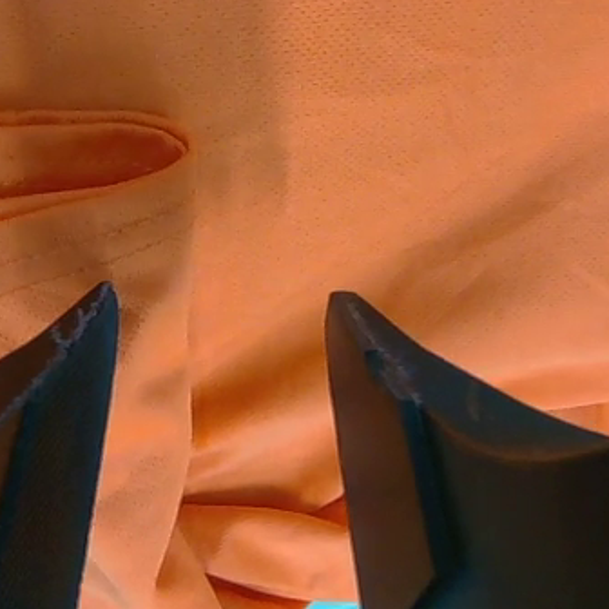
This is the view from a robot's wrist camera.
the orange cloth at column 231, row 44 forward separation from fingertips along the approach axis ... 4.2 centimeters
